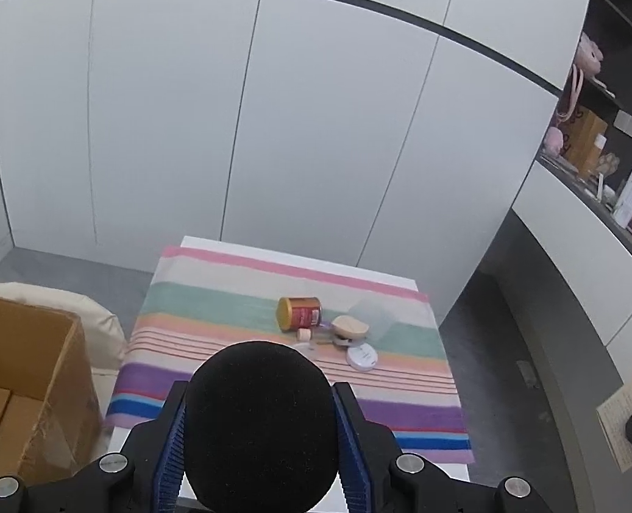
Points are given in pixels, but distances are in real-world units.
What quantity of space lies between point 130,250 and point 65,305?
2.662 ft

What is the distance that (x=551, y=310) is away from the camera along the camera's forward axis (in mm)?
1473

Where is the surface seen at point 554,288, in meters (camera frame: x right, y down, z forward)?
(1.118, 0.110, 1.479)

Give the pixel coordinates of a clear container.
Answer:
[374,312]

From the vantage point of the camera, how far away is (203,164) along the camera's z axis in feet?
3.40

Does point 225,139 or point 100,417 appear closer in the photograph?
point 100,417

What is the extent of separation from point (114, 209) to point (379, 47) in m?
0.94

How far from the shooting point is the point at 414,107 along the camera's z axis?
954mm

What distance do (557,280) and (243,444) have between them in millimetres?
1799

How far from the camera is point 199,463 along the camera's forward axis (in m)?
0.09

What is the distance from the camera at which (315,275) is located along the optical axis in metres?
0.78

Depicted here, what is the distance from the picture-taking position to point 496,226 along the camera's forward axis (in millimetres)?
1170

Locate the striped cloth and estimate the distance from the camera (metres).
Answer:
(199, 312), 0.605 metres

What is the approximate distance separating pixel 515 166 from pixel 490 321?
32.99 inches

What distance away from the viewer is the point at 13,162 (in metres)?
0.96

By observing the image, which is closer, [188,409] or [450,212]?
[188,409]

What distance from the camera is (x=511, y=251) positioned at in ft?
6.10

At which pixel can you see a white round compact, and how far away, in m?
(362, 355), 0.620 m

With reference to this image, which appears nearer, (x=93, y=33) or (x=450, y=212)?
(x=93, y=33)

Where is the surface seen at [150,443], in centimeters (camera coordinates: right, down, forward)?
(-3.8, 4.4, 7.4)
